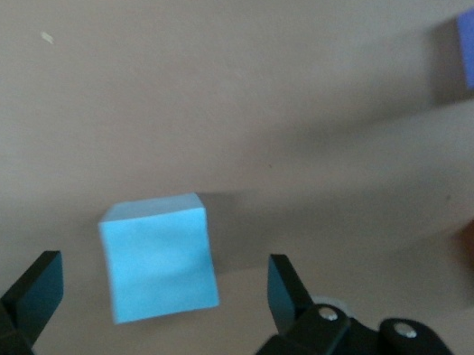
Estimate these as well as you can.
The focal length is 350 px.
How far forward must the end effector still travel before its fingertips come level with the blue block near [155, 238]? Use a full sentence. Answer: Along the gripper's pointing direction, the blue block near [155, 238] lies ahead of the fingertips by 1.9 cm.
For alignment with the blue block near [155, 238], how should the TCP move across and up or down in its own frame? Use a full sentence. Answer: For the TCP to aim directly at the blue block near [155, 238], the required in-plane correction is 0.6 cm left and 1.1 cm up.
